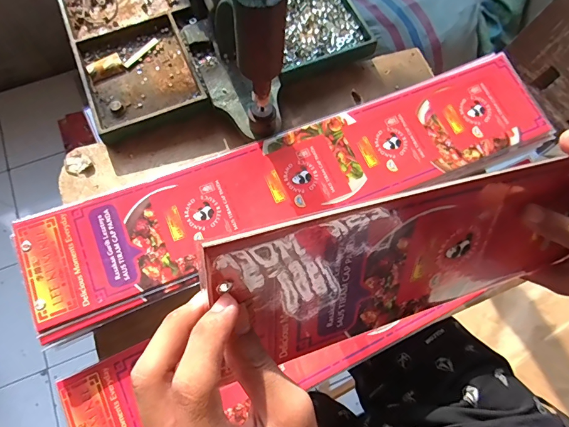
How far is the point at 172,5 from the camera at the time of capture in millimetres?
518

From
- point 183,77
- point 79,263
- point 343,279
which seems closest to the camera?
point 343,279

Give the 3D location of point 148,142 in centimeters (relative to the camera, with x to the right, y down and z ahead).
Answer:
(-16.5, -8.5, 45.8)

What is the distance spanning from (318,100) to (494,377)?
0.384 metres

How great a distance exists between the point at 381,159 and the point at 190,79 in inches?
9.86

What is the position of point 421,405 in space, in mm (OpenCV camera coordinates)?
(151, 212, 438)

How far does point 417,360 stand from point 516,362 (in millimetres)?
766

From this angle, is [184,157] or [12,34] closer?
[184,157]

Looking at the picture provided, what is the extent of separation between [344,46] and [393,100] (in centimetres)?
10.0

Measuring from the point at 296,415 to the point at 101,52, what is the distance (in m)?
0.490

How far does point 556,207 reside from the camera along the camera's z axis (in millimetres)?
303

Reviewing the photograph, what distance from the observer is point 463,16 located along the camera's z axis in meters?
1.204

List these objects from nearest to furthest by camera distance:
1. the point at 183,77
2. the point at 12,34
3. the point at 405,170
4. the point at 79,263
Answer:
the point at 79,263 < the point at 405,170 < the point at 183,77 < the point at 12,34

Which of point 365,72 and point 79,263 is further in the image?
point 365,72

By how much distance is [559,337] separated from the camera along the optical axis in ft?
3.467

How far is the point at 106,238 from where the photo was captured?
0.368m

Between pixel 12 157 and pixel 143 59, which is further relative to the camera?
pixel 12 157

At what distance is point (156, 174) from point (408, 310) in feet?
1.003

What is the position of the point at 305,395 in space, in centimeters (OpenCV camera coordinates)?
(1.0, 9.1, 19.5)

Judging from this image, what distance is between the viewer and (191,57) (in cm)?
47.9

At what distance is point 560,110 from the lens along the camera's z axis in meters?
1.263

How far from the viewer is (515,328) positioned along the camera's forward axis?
106.5cm

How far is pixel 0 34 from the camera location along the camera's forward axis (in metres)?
1.200
